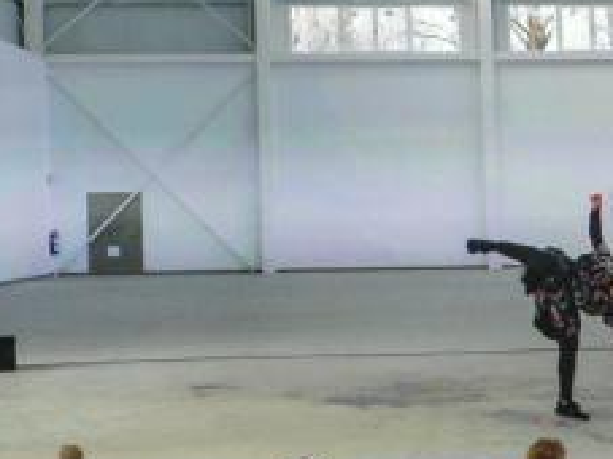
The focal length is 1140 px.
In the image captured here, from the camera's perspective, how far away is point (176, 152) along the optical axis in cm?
2132

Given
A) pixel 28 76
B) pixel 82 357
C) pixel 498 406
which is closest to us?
pixel 498 406

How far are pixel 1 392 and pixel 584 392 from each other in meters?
4.16

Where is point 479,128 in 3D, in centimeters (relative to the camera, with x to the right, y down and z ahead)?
(320, -187, 2097)

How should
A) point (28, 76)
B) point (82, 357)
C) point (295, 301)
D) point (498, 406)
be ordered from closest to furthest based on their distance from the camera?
point (498, 406) → point (82, 357) → point (295, 301) → point (28, 76)

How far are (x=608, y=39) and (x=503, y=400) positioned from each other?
15.4m

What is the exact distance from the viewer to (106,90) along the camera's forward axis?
21.4m

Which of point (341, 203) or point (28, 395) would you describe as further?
point (341, 203)

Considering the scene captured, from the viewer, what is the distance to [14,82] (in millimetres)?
19991

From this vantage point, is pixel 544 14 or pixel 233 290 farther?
pixel 544 14

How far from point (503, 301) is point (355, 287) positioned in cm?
335

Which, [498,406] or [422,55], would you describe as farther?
[422,55]

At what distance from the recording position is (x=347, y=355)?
9.73 m

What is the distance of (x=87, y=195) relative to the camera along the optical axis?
2116 cm

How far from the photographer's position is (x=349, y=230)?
20635 millimetres

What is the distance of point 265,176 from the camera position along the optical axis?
69.2 feet

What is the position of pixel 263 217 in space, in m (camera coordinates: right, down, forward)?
(-0.78, -0.22, 21.03)

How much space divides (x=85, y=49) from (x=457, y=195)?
744 centimetres

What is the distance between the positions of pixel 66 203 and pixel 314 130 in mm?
4757

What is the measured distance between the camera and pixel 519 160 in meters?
20.9

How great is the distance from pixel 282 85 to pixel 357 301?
24.2ft

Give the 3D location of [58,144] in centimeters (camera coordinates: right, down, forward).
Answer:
(-458, -156, 2144)

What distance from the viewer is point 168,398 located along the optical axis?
25.8 ft
